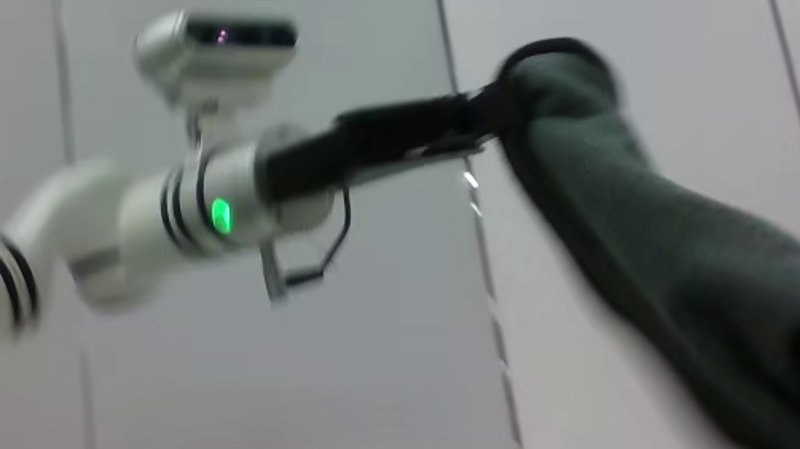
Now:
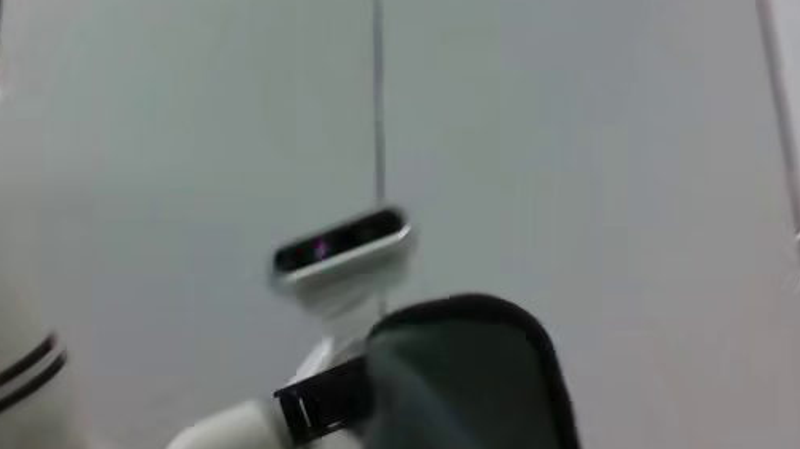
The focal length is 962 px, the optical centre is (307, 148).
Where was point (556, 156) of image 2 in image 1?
out of view
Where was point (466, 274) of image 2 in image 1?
[149, 92]
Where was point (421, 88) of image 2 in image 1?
out of view
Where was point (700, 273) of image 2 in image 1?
[364, 82]
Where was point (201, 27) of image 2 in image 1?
out of view
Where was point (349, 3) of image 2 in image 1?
out of view
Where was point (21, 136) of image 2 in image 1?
out of view
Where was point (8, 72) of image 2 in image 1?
out of view
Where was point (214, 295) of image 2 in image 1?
out of view
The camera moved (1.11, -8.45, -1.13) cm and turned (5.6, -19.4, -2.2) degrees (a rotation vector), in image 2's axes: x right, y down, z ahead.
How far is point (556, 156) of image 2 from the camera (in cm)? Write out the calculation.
Match in image 1: out of view, so can't triangulate
Estimated depth: about 98.5 cm
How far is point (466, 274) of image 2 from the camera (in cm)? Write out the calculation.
Match in image 1: (149, 92)
Lens distortion: small
Corrected for the turn = (149, 92) rotated by (-5.6, 19.4, 2.2) degrees = (479, 187)
Shift in y = 187 - 274 = -87 px
Pixels from centre = 187 - 148 = 39 px
Depth = (focal length * move down - pixels from centre * move ahead) / shift = (962 * (-8.45) - 39 * (-1.13)) / (-87) = (-8128.9 - (-44.07)) / (-87) = -8084.83 / (-87) = 92.9 cm
